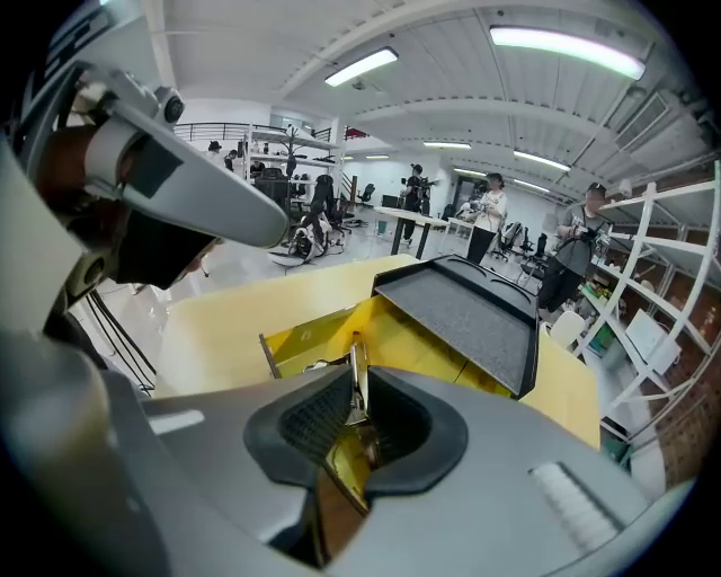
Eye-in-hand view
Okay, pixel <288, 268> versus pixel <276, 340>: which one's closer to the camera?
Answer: pixel <276, 340>
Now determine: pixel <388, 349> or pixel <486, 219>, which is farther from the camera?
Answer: pixel <486, 219>
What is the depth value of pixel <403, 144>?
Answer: about 6.52 m
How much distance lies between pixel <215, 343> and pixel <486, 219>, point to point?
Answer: about 4.32 m
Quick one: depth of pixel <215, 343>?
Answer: about 0.25 m
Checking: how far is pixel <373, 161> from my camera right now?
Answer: about 7.50 m
